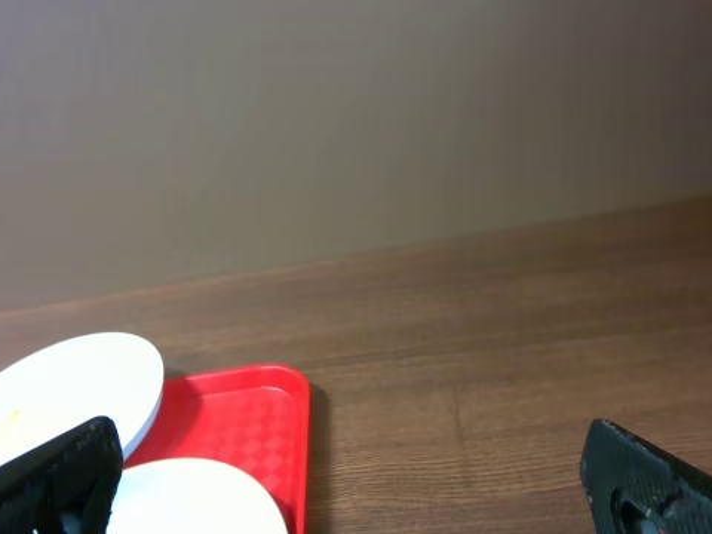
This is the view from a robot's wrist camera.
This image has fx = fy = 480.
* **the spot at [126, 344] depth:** 0.427 m
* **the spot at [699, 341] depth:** 0.381 m
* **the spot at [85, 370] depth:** 0.430 m
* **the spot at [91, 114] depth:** 0.547 m
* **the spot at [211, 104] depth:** 0.548 m
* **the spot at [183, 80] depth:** 0.536 m
